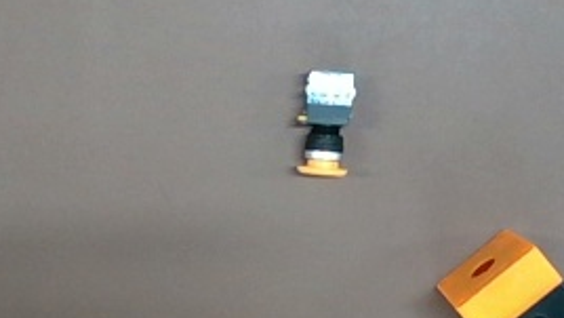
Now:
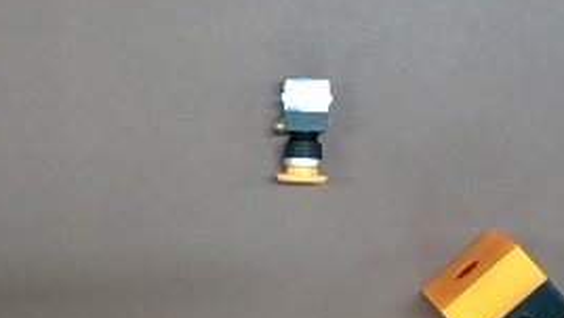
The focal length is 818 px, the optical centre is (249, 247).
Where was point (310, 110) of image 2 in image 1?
[333, 103]
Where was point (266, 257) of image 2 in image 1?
[282, 248]
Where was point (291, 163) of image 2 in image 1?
[312, 155]
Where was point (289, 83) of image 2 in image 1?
[313, 75]
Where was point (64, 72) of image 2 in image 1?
[86, 55]
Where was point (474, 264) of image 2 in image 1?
[490, 262]
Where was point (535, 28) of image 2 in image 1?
[562, 28]
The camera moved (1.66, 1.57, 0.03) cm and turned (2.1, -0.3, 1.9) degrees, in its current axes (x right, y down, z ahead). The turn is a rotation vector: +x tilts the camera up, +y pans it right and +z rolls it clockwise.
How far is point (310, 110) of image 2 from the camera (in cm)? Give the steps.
In image 1: (333, 103)
Lens distortion: small
With the camera's turn undone = (333, 103) rotated by (-2.1, 0.3, -1.9) degrees = (333, 131)
Shift in x = 333 - 310 = 23 px
Pixels from centre = 333 - 249 = 84 px
Depth = (focal length * move right - pixels from centre * move ahead) / shift = (818 * 1.66 - 84 * 0.03) / 23 = (1357.88 - 2.52) / 23 = 1355.36 / 23 = 58.9 cm
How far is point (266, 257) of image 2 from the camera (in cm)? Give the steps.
In image 1: (282, 248)
Lens distortion: small
With the camera's turn undone = (282, 248) rotated by (-2.1, 0.3, -1.9) degrees = (287, 277)
Shift in x = 287 - 266 = 21 px
Pixels from centre = 287 - 249 = 38 px
Depth = (focal length * move right - pixels from centre * move ahead) / shift = (818 * 1.66 - 38 * 0.03) / 21 = (1357.88 - 1.14) / 21 = 1356.74 / 21 = 64.6 cm
